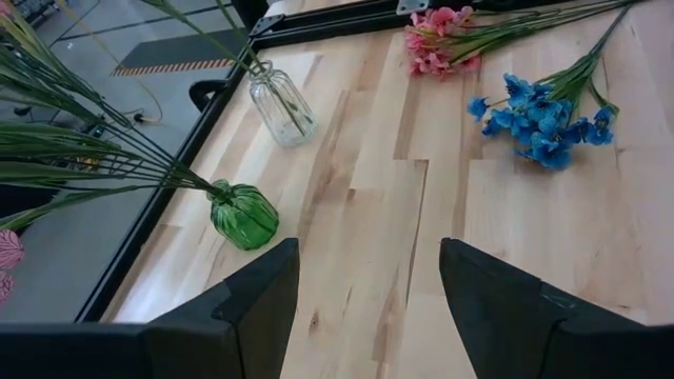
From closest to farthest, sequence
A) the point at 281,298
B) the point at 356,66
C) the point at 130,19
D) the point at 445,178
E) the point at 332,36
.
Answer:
the point at 281,298
the point at 445,178
the point at 356,66
the point at 332,36
the point at 130,19

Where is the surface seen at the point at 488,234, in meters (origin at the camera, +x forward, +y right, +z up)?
(0.318, 0.139, -0.039)

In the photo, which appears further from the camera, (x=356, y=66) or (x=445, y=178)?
(x=356, y=66)

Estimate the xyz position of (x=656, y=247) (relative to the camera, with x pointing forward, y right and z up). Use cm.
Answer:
(26.9, 25.2, -4.4)

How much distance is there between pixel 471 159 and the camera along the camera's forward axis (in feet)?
1.219

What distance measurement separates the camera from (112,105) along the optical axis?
268.2 centimetres

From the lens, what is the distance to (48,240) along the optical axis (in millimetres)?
1967

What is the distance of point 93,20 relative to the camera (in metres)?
4.081

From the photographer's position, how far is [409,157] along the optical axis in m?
0.400

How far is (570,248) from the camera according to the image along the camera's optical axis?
0.289 meters

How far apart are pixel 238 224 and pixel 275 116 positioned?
153 mm

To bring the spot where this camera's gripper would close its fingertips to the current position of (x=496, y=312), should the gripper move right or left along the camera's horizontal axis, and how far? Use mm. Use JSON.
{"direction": "right", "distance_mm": 24}

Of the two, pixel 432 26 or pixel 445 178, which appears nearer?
pixel 445 178

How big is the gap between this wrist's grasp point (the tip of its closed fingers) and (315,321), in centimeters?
24.0

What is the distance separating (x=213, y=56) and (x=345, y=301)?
9.037ft

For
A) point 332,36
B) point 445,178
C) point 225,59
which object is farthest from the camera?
point 225,59

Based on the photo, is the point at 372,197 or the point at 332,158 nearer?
the point at 372,197

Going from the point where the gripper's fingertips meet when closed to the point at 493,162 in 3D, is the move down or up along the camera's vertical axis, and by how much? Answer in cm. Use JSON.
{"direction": "up", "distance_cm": 5.1}

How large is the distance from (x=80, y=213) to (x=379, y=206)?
2.293m

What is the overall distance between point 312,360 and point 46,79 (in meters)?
0.325

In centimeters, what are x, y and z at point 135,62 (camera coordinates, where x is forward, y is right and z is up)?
(303.0, -183.6, 116.6)

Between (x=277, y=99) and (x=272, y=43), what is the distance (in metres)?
0.284

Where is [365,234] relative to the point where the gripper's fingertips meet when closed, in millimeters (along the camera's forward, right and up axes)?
(250, 17, -25)

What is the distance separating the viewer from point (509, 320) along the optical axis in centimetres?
7.0

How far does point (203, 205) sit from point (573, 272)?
42.4cm

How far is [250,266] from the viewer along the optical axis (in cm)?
8.4

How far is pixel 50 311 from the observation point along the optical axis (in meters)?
1.643
